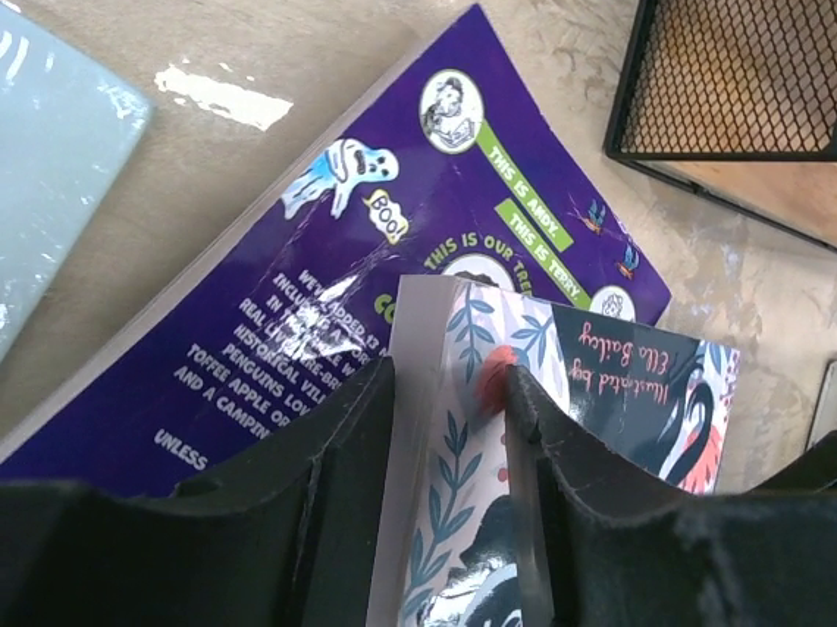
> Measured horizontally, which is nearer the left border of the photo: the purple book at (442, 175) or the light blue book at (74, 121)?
the light blue book
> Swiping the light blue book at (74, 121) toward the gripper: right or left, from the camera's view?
right
